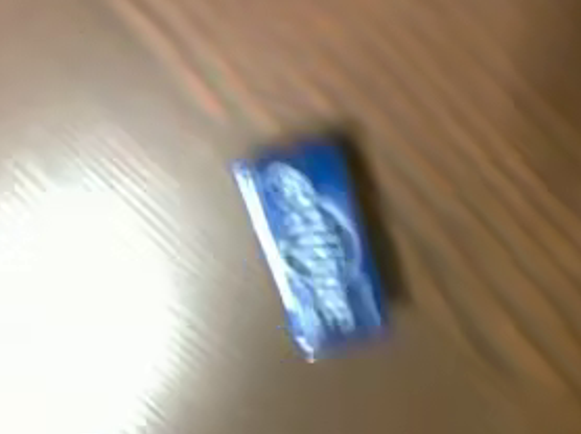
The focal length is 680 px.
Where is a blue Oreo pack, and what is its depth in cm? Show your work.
Location: (297, 190)
Edge pixels: (284, 150), (353, 342)
Apparent size = √((353 - 284)² + (342 - 150)²) = 204 px
Actual size ≈ 7.9 cm
Depth = focal length · actual size / apparent size = 680 · 7.9 / 204 = 26.3 cm
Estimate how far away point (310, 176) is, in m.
0.25
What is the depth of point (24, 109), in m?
0.27
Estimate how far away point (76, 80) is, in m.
0.27
